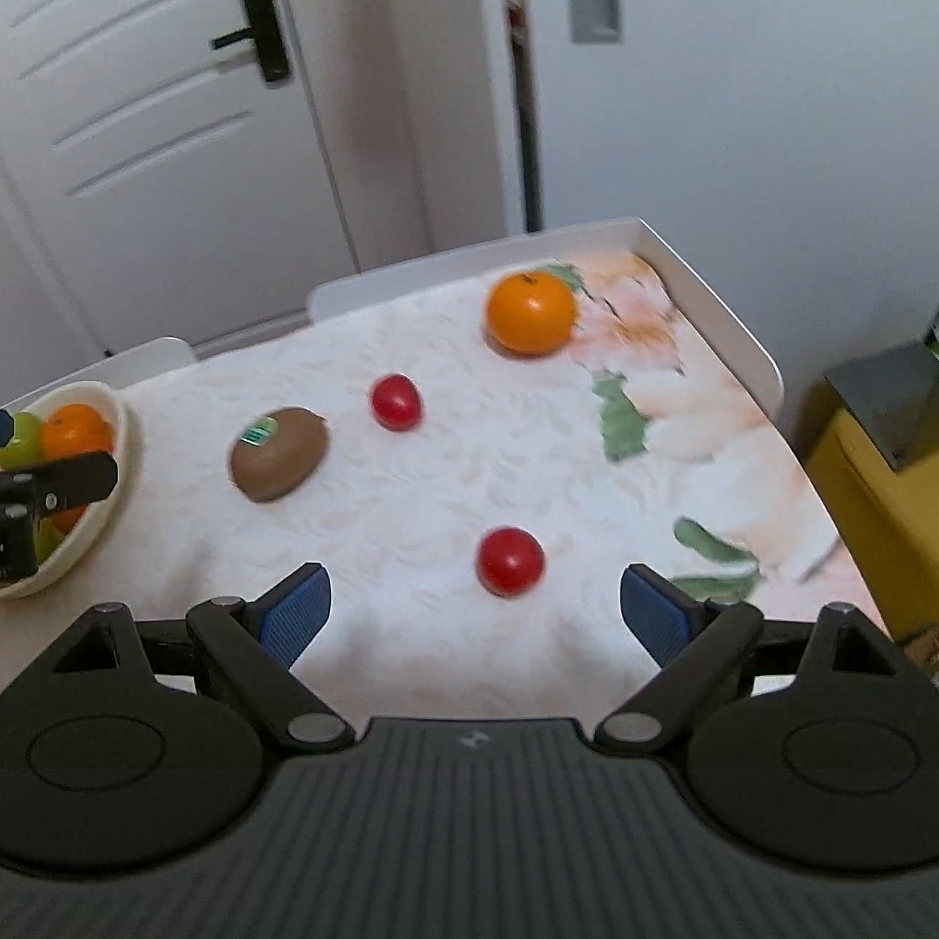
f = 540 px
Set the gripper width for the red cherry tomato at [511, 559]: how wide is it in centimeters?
3 cm
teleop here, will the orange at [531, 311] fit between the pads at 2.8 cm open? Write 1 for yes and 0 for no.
0
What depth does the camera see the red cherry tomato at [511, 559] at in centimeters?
24 cm
